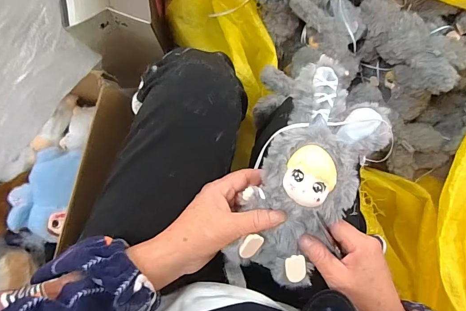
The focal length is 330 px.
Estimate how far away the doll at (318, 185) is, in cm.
33.8
